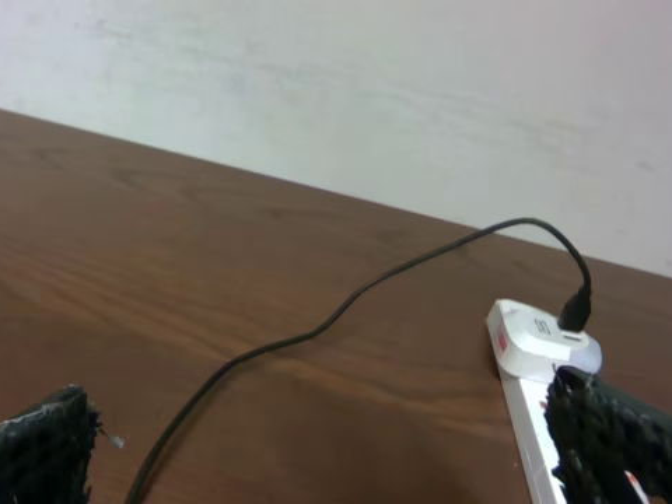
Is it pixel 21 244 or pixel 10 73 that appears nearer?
pixel 21 244

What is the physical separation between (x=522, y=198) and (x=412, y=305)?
26.1 cm

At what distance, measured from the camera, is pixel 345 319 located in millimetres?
394

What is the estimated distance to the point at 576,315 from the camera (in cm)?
34.0

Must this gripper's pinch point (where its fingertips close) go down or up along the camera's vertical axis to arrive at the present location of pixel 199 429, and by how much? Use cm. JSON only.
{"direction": "down", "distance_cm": 7.4}

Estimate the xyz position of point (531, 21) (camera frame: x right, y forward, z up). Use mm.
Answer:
(211, 505, 251)

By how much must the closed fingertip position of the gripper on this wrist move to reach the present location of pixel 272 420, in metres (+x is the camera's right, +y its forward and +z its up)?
(-0.035, 0.196, -0.074)

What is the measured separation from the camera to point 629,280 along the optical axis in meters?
0.58

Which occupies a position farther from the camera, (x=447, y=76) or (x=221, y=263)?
(x=447, y=76)

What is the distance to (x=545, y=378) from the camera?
338 millimetres

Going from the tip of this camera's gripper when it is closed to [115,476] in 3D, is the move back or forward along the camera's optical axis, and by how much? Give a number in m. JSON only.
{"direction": "forward", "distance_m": 0.142}

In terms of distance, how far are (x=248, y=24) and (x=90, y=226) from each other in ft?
1.00

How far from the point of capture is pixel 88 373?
0.944ft

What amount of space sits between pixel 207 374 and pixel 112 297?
0.11 metres

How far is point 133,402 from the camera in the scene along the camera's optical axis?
0.910 ft

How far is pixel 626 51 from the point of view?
0.51 meters

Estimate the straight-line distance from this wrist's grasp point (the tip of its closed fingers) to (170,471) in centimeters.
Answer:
19.6

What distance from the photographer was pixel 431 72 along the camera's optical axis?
540mm

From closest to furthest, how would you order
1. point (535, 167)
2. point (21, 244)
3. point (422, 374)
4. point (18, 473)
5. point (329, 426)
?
1. point (18, 473)
2. point (329, 426)
3. point (422, 374)
4. point (21, 244)
5. point (535, 167)

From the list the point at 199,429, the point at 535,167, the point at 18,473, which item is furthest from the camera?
the point at 535,167

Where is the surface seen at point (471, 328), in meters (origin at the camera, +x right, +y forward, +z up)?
(0.122, 0.424, -0.070)

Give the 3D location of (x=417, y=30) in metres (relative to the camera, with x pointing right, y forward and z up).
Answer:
(0.092, 0.522, 0.253)

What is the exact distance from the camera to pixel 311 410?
0.997ft

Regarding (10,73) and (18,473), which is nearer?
(18,473)

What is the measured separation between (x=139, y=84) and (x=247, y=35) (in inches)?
6.58

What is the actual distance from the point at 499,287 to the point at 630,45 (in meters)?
0.29

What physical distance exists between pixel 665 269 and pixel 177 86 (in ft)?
2.24
